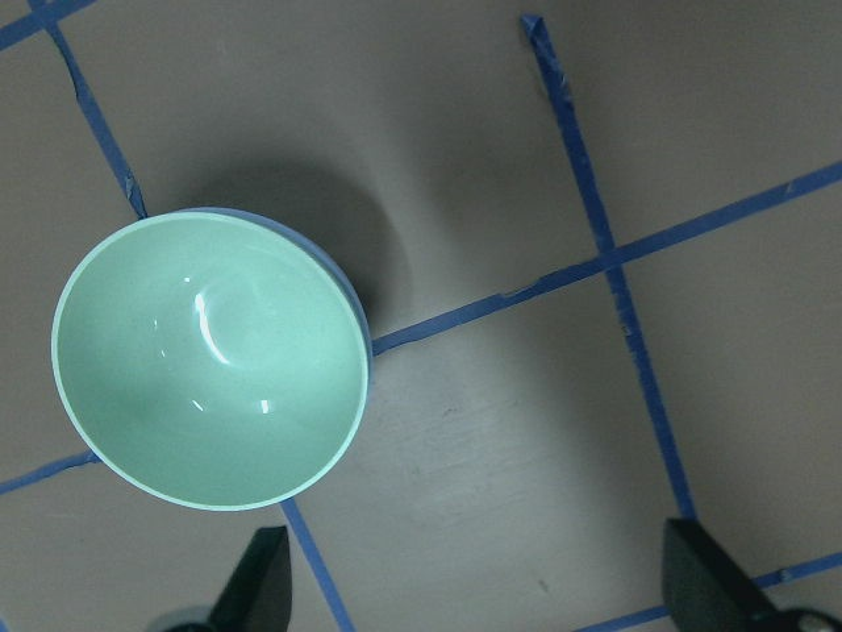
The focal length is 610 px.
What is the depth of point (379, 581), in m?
0.411
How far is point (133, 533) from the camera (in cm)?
40.8
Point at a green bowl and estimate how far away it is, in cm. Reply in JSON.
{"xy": [212, 357], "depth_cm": 35.8}
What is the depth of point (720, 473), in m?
0.381
